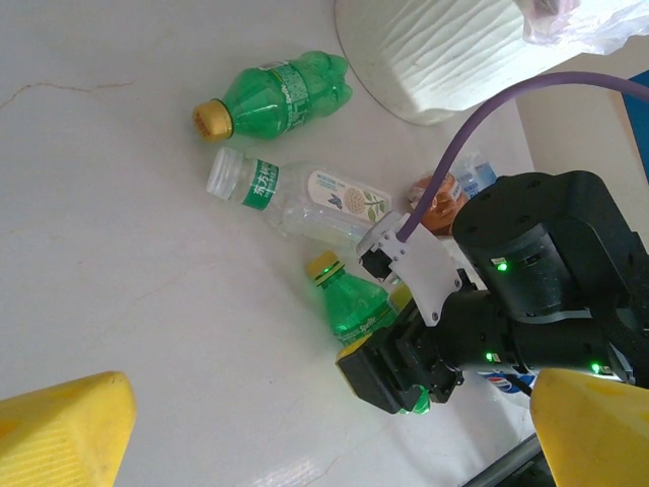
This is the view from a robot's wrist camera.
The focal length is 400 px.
To put the small green bottle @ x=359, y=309 at the green label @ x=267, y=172, which way in the frame must it move? Answer with up or down.
Answer:
up
With a forward move of 0.47 meters, do the fingertips end up short of where they'd be level with the small green bottle? Answer yes or no.
Answer:
no
From the small green bottle, is the gripper toward the left or right edge of the image?
Answer:
left
